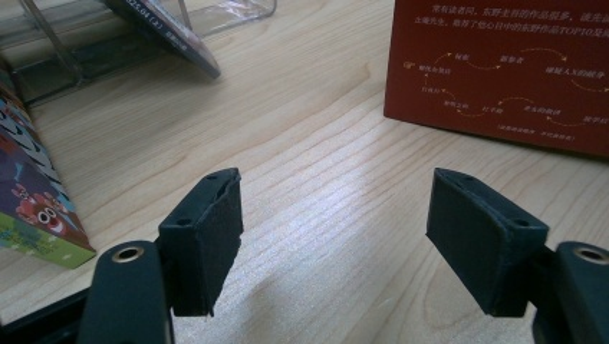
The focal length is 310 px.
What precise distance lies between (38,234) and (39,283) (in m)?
0.030

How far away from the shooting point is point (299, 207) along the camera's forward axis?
138 mm

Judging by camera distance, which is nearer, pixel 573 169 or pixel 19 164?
pixel 19 164

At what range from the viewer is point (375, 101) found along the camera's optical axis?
0.615ft

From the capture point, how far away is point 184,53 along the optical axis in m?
0.172

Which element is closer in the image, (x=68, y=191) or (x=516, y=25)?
(x=516, y=25)

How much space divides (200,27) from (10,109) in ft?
0.465

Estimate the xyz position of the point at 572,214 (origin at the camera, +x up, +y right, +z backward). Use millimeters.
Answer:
(-18, 116, -134)

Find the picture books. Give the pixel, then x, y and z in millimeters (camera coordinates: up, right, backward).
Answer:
(36, 208), at (-12, -94, -108)

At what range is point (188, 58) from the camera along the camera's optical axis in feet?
0.578

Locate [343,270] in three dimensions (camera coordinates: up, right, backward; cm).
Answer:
(-3.7, 1.5, -11.9)

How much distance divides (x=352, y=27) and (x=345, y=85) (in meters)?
0.081

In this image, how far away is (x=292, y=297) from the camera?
0.113m

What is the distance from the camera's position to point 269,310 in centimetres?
11.0

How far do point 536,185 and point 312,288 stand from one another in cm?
11.6

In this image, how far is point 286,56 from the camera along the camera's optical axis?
22.1cm

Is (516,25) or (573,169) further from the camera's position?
(573,169)

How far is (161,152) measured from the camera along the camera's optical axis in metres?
0.161
